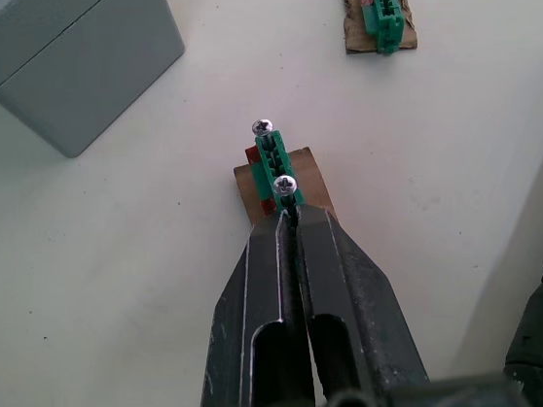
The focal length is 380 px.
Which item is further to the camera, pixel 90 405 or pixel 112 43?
pixel 112 43

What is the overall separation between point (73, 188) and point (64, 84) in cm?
3.4

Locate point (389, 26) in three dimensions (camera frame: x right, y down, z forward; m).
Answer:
(0.041, -0.061, 0.131)

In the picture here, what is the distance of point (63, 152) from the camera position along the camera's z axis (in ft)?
0.442

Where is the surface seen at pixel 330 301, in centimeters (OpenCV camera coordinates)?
(0.9, 1.6, 6.2)

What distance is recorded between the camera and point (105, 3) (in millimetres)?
118

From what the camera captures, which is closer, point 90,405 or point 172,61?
point 90,405

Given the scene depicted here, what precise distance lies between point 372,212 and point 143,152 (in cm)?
7.7

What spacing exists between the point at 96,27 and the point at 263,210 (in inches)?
3.14

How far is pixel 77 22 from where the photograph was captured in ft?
0.377

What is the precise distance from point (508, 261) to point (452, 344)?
0.096 feet

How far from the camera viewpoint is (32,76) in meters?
0.113

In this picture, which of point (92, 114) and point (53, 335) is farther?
point (92, 114)

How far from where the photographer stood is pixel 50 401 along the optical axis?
3.85 inches

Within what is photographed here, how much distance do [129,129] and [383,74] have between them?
92mm

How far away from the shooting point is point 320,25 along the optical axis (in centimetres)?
14.7

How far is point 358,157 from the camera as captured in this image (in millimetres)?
121

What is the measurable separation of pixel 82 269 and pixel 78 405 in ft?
0.119

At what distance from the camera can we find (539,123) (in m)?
0.125

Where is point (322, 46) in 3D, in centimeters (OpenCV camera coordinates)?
(1.9, -5.9, 14.3)

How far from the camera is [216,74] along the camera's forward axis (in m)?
0.140
